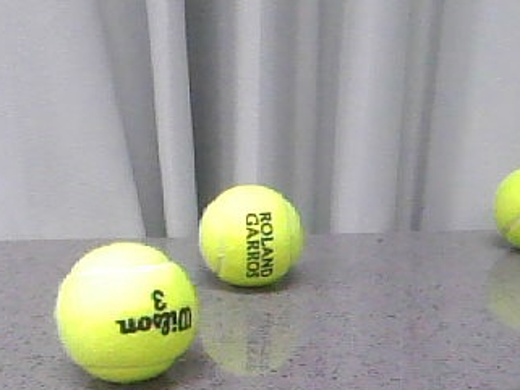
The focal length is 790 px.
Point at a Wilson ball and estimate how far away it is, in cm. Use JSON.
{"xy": [125, 313], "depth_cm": 36.2}
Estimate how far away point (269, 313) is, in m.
0.490
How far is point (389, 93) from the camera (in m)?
0.641
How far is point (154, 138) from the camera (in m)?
0.661
